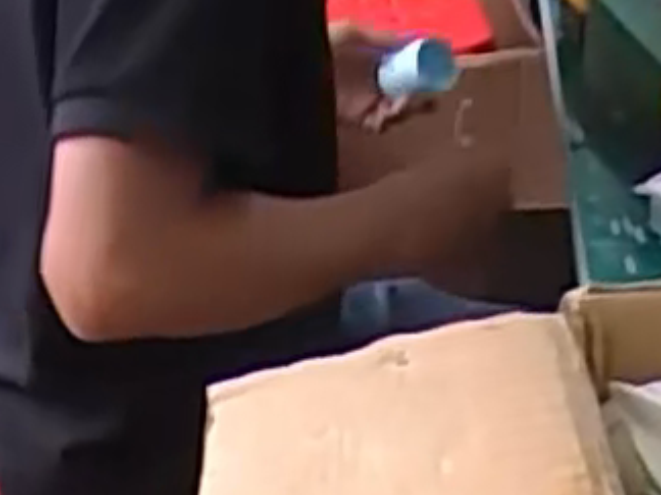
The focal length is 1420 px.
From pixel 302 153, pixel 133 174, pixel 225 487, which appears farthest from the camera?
pixel 302 153

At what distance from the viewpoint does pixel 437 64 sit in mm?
1296

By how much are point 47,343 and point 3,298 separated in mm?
40

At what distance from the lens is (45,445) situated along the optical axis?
88.9 cm

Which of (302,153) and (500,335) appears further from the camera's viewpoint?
(302,153)

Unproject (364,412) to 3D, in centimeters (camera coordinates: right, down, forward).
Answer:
(0.9, 4.5, 38.8)

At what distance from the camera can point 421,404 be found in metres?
0.381

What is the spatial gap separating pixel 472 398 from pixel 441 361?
0.024m

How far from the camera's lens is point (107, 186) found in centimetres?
76.4

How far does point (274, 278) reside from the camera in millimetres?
842

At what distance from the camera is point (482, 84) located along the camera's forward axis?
4.908ft

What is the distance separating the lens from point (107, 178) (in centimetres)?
76.0

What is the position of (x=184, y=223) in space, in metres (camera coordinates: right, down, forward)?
(-0.080, -0.013, 0.783)

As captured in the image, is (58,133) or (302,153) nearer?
(58,133)

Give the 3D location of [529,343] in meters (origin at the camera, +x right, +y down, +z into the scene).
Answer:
(0.055, 0.026, 0.393)

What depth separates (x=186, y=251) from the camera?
2.607 feet

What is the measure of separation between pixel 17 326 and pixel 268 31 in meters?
0.353

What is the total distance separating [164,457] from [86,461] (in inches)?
2.62

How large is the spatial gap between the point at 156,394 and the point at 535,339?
0.445 m

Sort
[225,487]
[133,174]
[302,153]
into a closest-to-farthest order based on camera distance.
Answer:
[225,487] < [133,174] < [302,153]

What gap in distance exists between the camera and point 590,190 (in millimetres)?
827
